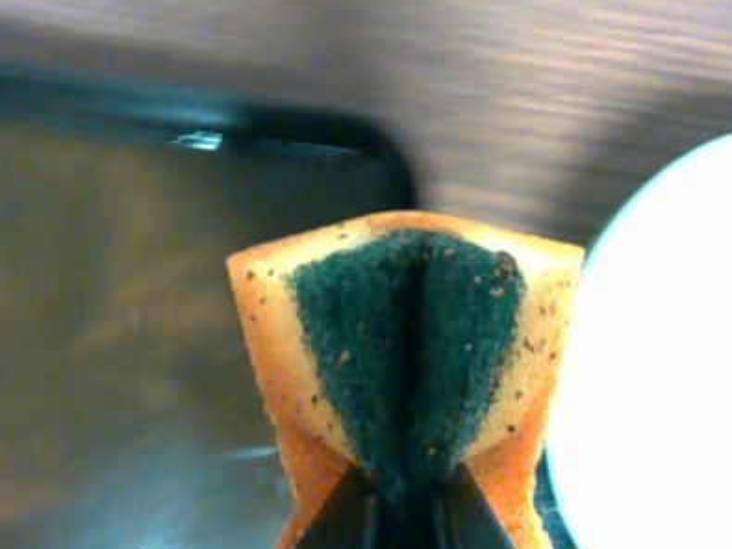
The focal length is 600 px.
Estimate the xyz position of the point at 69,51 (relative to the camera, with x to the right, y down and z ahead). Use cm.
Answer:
(-9.8, -7.4, 20.5)

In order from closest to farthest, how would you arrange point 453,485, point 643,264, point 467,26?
1. point 453,485
2. point 643,264
3. point 467,26

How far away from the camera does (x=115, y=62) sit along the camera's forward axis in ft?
0.679

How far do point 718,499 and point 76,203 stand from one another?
257mm

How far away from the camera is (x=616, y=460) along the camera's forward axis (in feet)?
0.691

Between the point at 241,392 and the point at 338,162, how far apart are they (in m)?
0.086

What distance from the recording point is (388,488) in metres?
0.078

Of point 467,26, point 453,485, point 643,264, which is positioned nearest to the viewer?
point 453,485

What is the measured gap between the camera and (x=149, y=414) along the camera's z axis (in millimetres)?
204

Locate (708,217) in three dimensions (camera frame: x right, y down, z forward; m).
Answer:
(0.123, -0.020, 0.208)

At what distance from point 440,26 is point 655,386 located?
157 mm

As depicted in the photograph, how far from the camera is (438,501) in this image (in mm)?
76

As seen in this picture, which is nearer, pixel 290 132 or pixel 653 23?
pixel 290 132

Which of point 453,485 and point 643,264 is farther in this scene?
point 643,264

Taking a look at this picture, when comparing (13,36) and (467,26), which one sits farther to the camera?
(467,26)

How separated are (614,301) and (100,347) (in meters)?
0.172

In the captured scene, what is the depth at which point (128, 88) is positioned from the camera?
0.207m

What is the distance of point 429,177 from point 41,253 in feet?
0.435

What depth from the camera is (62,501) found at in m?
0.199

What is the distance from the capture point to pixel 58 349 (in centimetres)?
19.9

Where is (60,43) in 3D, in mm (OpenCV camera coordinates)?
(-101, -76, 204)

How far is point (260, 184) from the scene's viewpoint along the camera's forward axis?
0.686 ft

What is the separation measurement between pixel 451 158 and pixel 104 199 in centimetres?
12.1
